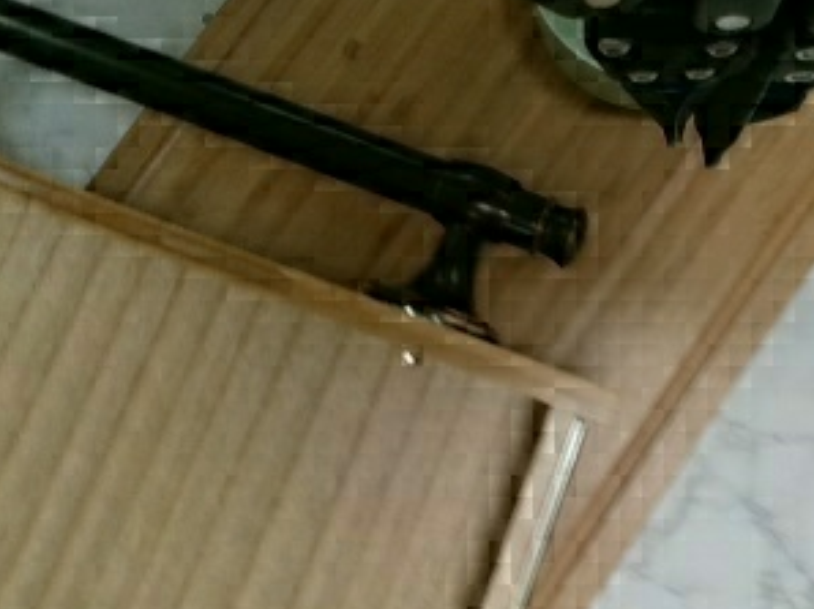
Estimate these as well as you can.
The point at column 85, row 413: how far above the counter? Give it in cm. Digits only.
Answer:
2.7
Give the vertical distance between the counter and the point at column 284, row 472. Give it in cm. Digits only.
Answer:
2.7
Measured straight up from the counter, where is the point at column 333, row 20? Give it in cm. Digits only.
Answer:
1.7
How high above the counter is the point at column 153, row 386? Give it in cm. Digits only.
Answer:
2.8
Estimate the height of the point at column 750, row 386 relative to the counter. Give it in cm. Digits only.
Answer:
0.0
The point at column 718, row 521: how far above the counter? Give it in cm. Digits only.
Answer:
0.0
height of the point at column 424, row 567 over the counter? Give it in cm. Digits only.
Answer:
2.7
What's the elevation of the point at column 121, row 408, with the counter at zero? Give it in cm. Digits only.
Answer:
2.7
